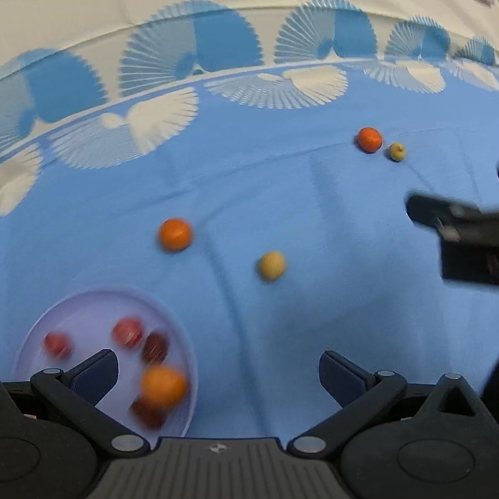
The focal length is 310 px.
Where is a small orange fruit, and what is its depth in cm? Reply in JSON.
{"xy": [369, 139], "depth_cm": 36.5}
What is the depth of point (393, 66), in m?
0.499
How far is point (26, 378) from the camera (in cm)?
26.7
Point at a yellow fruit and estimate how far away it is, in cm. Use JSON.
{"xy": [271, 265], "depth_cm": 29.8}
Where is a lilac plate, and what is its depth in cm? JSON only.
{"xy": [92, 310], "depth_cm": 30.4}
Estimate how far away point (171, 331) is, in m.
0.276
